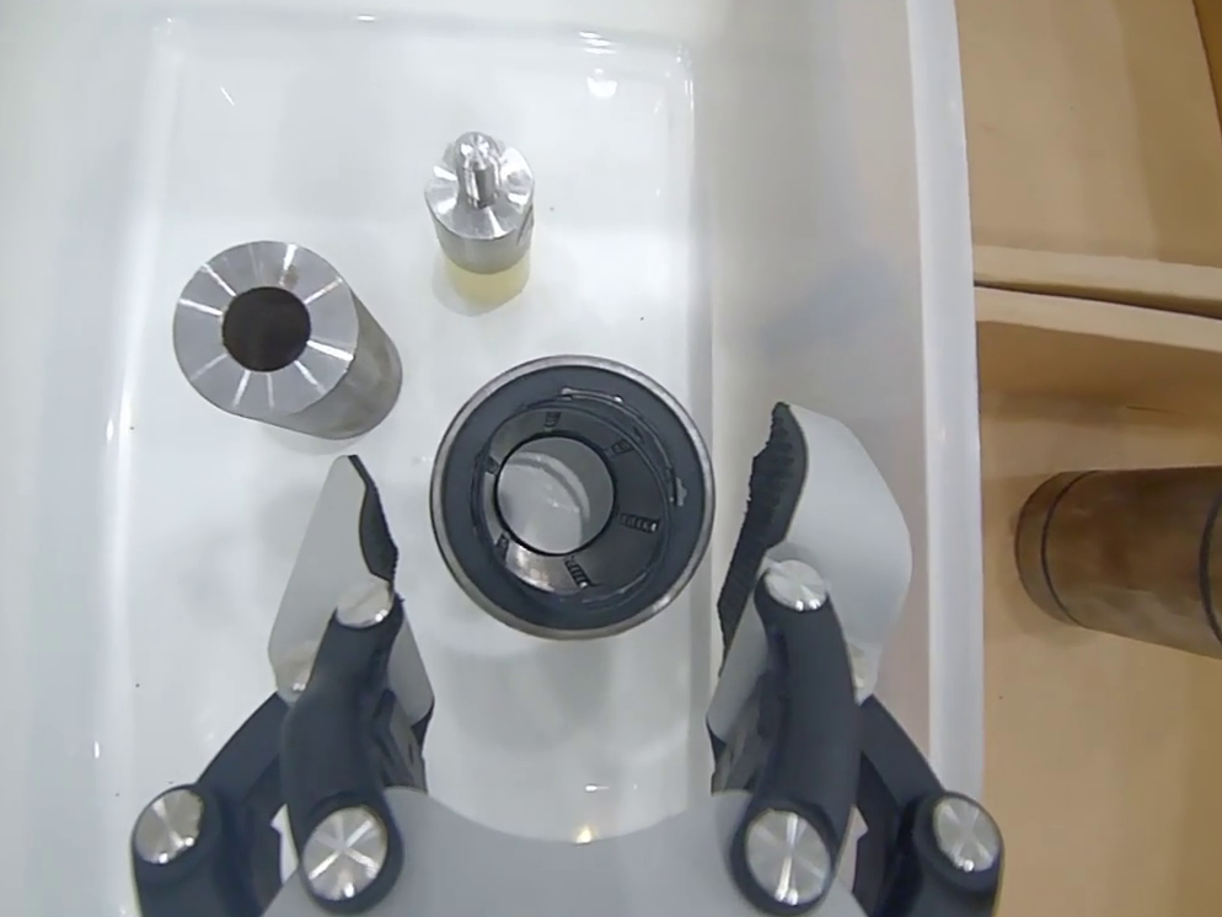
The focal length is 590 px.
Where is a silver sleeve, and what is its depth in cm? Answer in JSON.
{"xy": [284, 343], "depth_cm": 12.6}
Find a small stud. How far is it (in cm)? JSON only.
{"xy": [477, 205], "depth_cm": 13.1}
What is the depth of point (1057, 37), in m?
0.20
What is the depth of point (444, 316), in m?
0.18
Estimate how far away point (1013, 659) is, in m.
0.19
